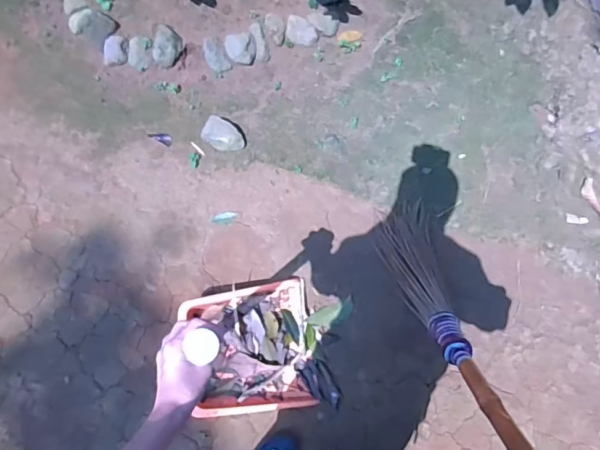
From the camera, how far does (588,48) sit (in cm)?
139.9

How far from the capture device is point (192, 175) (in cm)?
129.6

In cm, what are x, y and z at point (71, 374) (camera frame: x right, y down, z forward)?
(-56.4, 36.9, 114.0)

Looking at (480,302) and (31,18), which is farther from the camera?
(31,18)

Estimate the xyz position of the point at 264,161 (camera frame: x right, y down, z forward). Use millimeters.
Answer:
(-99, -180, 1304)

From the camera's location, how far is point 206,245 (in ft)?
4.06

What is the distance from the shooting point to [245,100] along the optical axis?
1351mm

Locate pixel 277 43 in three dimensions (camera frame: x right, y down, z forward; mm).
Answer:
(-66, -538, 1370)

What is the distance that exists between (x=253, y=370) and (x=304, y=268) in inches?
11.61

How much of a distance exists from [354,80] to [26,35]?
100.7cm

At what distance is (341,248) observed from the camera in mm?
1245

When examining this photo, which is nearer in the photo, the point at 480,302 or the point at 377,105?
the point at 480,302

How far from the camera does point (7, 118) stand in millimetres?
1335

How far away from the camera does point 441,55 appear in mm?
1386

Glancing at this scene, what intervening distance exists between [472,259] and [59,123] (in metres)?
1.22

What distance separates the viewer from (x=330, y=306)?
119.7 centimetres

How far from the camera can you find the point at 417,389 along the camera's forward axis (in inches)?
44.83

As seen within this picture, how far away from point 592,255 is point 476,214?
306mm

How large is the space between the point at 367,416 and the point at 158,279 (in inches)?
24.78

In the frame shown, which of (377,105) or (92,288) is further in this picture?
(377,105)

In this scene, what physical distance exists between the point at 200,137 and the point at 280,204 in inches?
11.41
